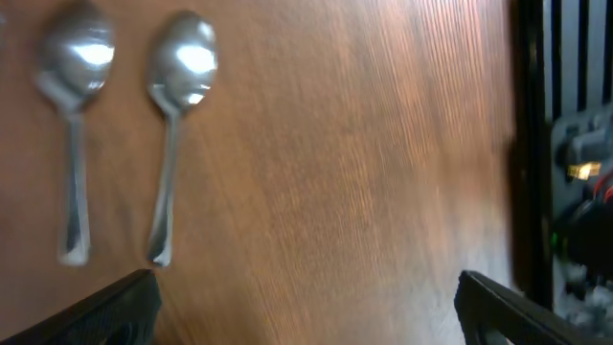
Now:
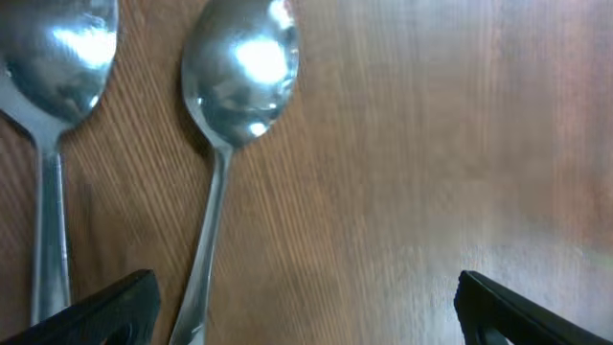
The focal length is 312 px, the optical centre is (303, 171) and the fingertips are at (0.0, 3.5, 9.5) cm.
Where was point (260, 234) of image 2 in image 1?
[203, 173]
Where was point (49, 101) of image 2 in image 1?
[71, 84]
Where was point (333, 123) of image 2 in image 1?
[245, 98]
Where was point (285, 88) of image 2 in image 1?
[211, 75]
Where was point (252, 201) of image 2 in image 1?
[196, 150]
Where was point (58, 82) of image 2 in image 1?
[76, 75]
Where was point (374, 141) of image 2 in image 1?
[273, 110]
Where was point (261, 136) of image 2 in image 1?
[197, 104]
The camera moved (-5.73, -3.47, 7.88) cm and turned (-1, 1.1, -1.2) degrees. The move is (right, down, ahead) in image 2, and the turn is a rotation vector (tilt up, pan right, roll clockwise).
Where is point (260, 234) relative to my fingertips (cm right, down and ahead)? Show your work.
In image 1: (203, 173)
Lens distortion: small
With the camera's turn undone = (203, 173) rotated by (1, -1.1, 1.2) degrees = (196, 165)
Disparity in y = 165 - 234 = -69 px
Pixels from centre = 165 - 171 = -6 px
Depth = (focal length × move down - pixels from centre × move ahead) / disparity = (312 × (-3.47) - (-6) × 7.88) / (-69) = (-1082.64 - (-47.28)) / (-69) = -1035.36 / (-69) = 15.0 cm
Right of the camera = (x - centre x) × depth / focal length = (260 - 303) × 15.0 / 312 = -2.1 cm
Down from the camera = (y - centre y) × depth / focal length = (234 - 171) × 15.0 / 312 = 3.0 cm
Offset = (right, down, depth) - fingertips = (-2.1, 3.0, 15.0) - (0.0, 3.5, 9.5) = (-2.1, -0.5, 5.5) cm
Between the fingers? no
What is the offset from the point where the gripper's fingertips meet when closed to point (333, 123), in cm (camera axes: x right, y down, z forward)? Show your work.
In image 1: (245, 98)
Lens distortion: small
With the camera's turn undone = (245, 98) rotated by (1, -1.1, 1.2) degrees = (240, 91)
Disparity in x = 240 - 333 = -93 px
Pixels from centre = 240 - 303 = -63 px
Depth = (focal length × move right - pixels from centre × move ahead) / disparity = (312 × (-5.73) - (-63) × 7.88) / (-93) = (-1787.76 - (-496.44)) / (-93) = -1291.32 / (-93) = 13.9 cm
Right of the camera = (x - centre x) × depth / focal length = (333 - 303) × 13.9 / 312 = 1.3 cm
Down from the camera = (y - centre y) × depth / focal length = (123 - 171) × 13.9 / 312 = -2.1 cm
Offset = (right, down, depth) - fingertips = (1.3, -2.1, 13.9) - (0.0, 3.5, 9.5) = (1.3, -5.6, 4.4) cm
Between the fingers? no
